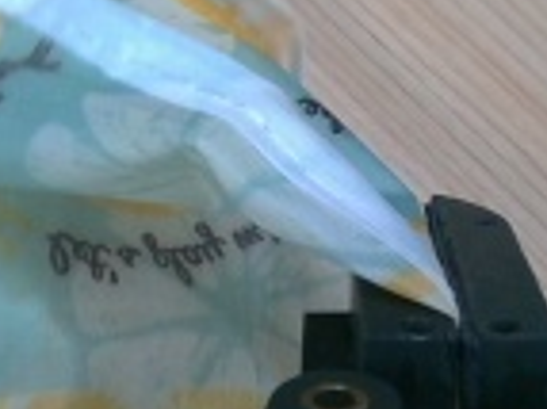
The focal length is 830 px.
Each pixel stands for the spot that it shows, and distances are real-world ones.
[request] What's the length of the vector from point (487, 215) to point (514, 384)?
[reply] 0.032 m.
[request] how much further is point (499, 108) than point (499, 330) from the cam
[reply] 0.073 m.
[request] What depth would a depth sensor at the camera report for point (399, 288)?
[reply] 0.091 m.
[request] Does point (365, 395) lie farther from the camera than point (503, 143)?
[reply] Nope.
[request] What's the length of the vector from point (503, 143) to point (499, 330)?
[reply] 0.077 m.
